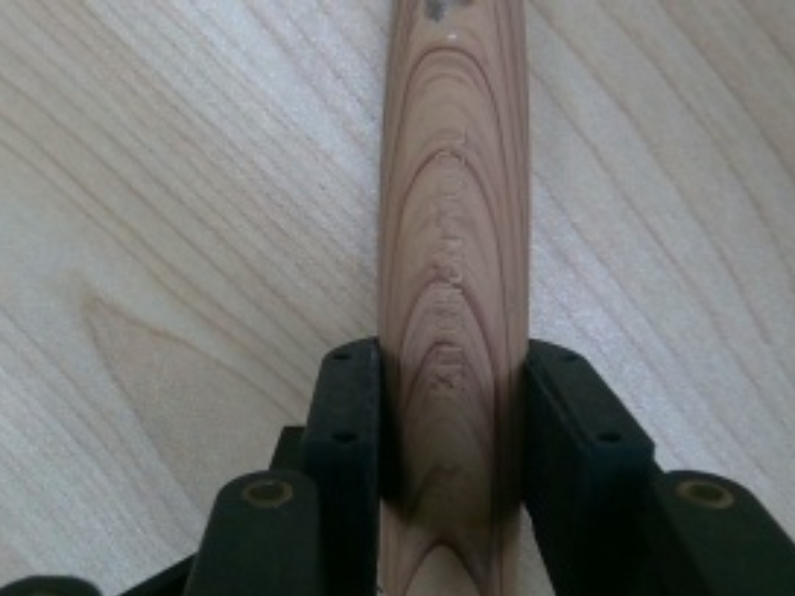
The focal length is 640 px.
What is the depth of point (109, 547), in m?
0.115
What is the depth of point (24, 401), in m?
0.113
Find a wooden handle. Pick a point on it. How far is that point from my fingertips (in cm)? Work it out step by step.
Where the fingertips would meet: pixel (446, 399), depth: about 11.2 cm
Wooden handle: pixel (454, 188), depth: about 8.6 cm
Forward = object depth - fingertip depth = 8.6 - 11.2 = -2.6 cm
Right of the fingertips: about -0.1 cm
Down from the fingertips: about -3.1 cm
Distance = sqrt(forward^2 + right^2 + down^2) = sqrt((-2.6)^2 + (-0.1)^2 + (-3.1)^2) = 4.0 cm
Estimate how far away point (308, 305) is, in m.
0.113
